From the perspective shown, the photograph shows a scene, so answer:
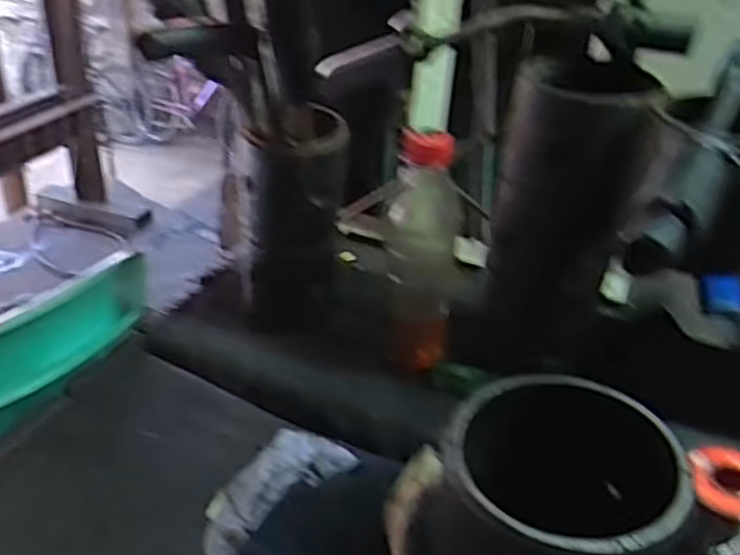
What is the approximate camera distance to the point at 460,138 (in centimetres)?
71.0

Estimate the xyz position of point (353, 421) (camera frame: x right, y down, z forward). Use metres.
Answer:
(-0.014, 0.112, 0.553)

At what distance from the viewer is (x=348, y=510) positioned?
455mm

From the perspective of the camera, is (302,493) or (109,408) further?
(109,408)

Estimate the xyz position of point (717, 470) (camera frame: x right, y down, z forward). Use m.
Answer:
(0.206, 0.118, 0.454)

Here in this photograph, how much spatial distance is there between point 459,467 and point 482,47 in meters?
0.433

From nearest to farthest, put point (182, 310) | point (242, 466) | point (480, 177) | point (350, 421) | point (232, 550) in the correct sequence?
1. point (232, 550)
2. point (242, 466)
3. point (350, 421)
4. point (182, 310)
5. point (480, 177)

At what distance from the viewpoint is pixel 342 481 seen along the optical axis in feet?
1.568

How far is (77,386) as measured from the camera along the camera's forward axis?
547 millimetres

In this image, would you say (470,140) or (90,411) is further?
(470,140)

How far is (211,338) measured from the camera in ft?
2.056

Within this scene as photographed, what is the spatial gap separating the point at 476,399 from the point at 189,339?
32.1cm

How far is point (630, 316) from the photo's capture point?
1.834ft

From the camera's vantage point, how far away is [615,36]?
51.4cm

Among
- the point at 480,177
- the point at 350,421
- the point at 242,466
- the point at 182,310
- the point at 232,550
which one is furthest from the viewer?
the point at 480,177

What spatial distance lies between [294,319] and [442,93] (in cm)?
24.4

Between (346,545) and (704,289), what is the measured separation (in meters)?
0.330

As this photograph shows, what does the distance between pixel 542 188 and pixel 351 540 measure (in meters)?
0.263

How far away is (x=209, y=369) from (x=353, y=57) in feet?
0.961

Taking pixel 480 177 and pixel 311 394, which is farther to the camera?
pixel 480 177

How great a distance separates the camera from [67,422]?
512 millimetres

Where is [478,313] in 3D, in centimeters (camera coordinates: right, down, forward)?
(8.3, 3.1, 58.9)

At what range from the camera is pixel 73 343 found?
57.2 centimetres
